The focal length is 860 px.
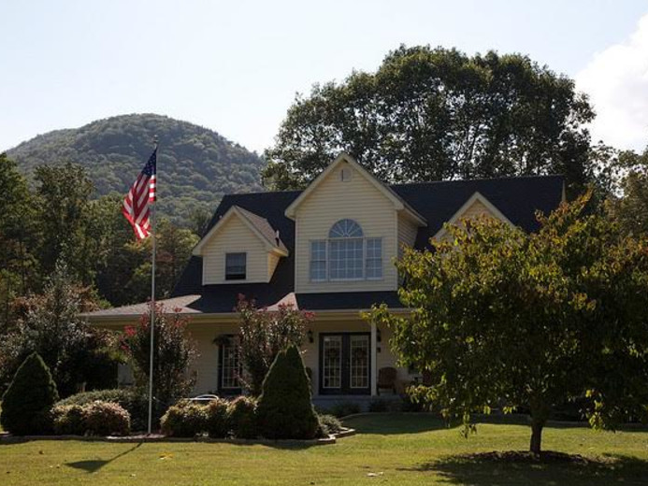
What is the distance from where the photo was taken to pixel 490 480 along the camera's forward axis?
12581 mm

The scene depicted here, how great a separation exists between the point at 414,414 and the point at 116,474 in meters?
13.3

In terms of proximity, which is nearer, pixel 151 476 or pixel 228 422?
pixel 151 476

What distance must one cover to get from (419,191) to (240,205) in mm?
7462

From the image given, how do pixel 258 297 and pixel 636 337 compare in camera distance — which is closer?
pixel 636 337

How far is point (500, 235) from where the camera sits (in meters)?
15.6

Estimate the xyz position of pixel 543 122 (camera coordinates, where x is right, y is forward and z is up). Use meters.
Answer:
(12.76, 49.66, 6.98)

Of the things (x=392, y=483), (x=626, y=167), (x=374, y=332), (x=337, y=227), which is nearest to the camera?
(x=392, y=483)

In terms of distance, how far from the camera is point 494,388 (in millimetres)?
15000

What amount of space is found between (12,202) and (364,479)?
144ft

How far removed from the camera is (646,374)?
48.0ft

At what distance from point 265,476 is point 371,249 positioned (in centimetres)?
1825

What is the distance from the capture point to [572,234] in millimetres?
15016

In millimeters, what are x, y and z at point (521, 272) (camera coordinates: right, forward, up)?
(3356, 14554, -501)

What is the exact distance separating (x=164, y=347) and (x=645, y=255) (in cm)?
1135

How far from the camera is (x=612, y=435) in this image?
19.1 metres

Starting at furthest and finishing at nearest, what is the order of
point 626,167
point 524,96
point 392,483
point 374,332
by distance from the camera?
1. point 524,96
2. point 626,167
3. point 374,332
4. point 392,483

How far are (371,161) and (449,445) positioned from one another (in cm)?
3528

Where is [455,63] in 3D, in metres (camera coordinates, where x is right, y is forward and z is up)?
(7.88, 51.24, 10.76)

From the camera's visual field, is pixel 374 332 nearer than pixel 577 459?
No

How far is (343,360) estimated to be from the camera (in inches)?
1166

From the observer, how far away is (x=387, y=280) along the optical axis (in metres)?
29.7

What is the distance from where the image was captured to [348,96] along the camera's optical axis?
52.6 m
